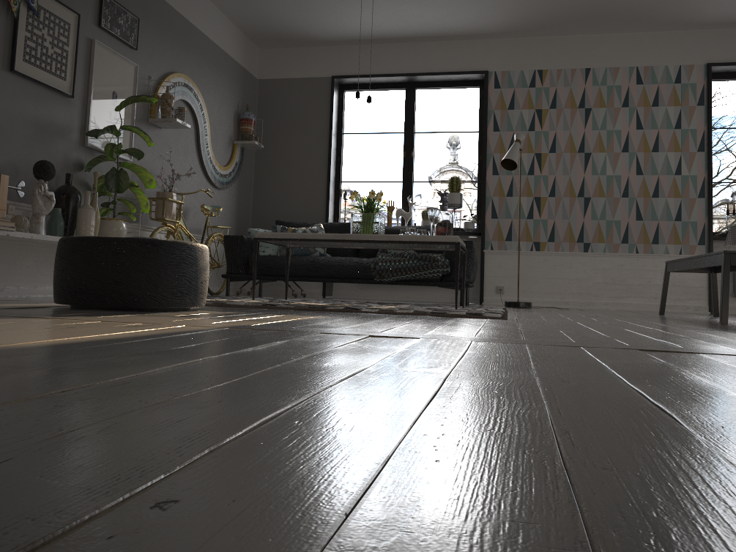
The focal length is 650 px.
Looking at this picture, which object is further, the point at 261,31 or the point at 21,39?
the point at 261,31

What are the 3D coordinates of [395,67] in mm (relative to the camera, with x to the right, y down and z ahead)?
(317, -2430, 7415)

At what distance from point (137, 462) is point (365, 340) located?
136cm

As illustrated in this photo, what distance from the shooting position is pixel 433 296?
7532 millimetres

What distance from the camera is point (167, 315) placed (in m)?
2.73

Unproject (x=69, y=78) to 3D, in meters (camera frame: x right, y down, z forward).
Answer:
(-2.08, -1.37, 4.42)

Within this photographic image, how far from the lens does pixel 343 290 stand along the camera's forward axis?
7.77 meters

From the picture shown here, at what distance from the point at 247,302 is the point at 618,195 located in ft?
15.0

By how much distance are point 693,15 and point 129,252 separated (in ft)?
20.1

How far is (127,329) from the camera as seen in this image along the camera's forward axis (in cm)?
196

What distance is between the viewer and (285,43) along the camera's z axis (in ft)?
24.8

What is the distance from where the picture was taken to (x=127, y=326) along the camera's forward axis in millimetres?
2074

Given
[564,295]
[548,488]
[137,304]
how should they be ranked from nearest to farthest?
[548,488] < [137,304] < [564,295]

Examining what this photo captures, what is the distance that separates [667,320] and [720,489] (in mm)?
4189

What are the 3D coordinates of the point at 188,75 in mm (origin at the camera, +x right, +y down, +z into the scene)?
(-1721, -1926, 6096)

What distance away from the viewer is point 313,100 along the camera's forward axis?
7616 mm

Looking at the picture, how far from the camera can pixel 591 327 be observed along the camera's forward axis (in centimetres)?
305

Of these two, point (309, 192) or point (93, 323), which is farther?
point (309, 192)

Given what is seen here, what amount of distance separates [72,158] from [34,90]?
1.81ft

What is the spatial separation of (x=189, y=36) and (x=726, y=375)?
5883 millimetres

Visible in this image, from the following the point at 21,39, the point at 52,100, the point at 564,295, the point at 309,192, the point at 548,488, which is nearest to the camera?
the point at 548,488

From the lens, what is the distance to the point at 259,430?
70 centimetres
